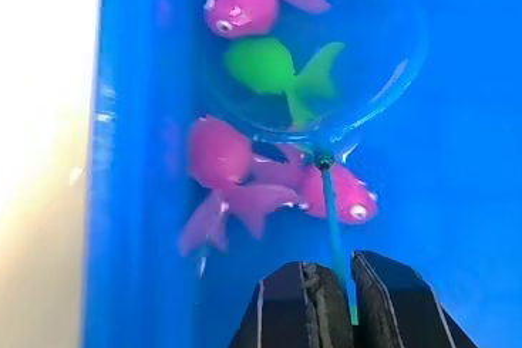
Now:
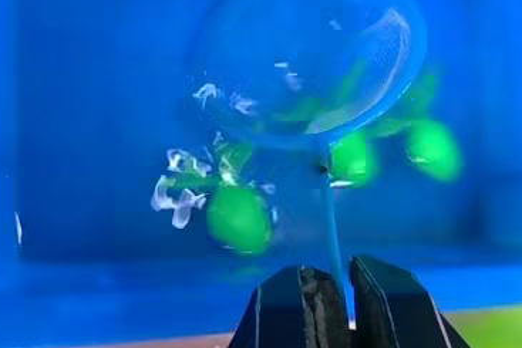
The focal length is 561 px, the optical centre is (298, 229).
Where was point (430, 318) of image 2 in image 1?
on the gripper
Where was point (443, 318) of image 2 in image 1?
on the gripper
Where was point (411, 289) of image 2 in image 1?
on the gripper
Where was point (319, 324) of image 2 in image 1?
on the gripper
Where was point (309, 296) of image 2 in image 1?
on the gripper
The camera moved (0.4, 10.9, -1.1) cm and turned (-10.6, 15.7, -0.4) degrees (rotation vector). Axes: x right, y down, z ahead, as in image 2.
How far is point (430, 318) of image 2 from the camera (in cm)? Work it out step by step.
In image 1: it moves with the camera, so can't triangulate
Depth ≈ 7.1 cm
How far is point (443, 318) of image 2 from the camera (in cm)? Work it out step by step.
In image 1: it moves with the camera, so can't triangulate
Depth ≈ 7.2 cm
